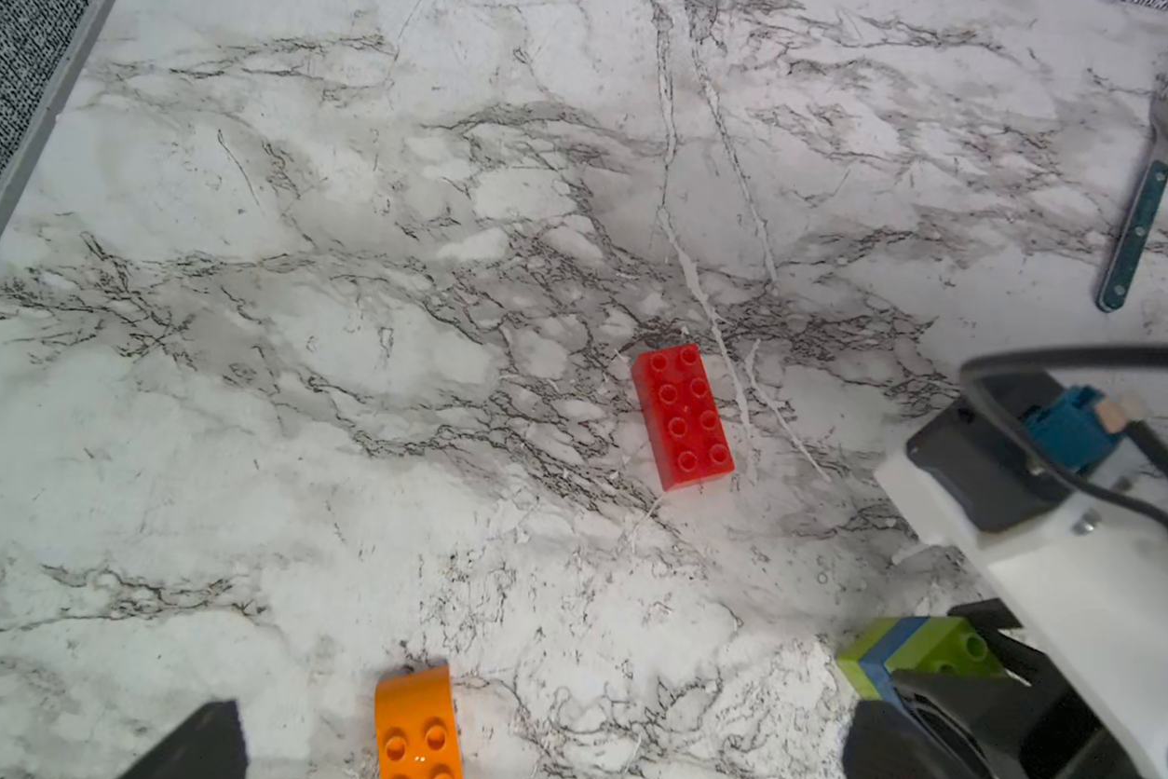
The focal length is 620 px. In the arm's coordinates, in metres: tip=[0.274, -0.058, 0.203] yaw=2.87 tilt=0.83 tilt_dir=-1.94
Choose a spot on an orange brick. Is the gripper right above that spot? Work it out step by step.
Orange brick: pixel (421, 764)
Going straight down, the gripper lands at: (485, 663)
Offset right in the picture ≈ -0.025 m
Offset up in the picture ≈ -0.034 m
Picture right, in the arm's axes = (cos(yaw), sin(yaw)) = (cos(2.87), sin(2.87)) = (-0.963, 0.268)
Picture up, in the arm's axes = (-sin(yaw), cos(yaw)) = (-0.268, -0.963)
Move = offset right * picture right + offset up * picture up = -0.025 * (-0.963, 0.268) + (-0.034) * (-0.268, -0.963) = (0.033, 0.026) m
New position = tip + move = (0.274, -0.058) + (0.033, 0.026) = (0.307, -0.032) m
Distance to move = sqrt(0.033^2 + 0.026^2) = 0.042 m
Lined up (within 0.02 m)? 0.042 >= 0.02, so no
